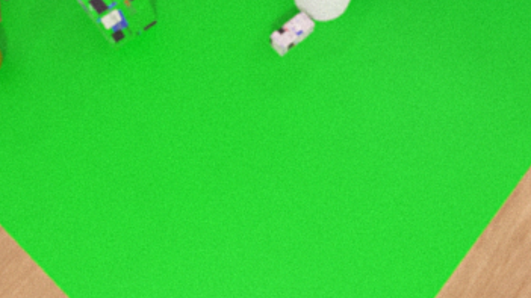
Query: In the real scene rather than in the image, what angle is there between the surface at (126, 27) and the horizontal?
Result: About 90°
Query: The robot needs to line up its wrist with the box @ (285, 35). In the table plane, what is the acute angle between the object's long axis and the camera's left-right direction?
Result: About 40°
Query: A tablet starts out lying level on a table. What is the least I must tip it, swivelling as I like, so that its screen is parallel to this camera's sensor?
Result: About 13°
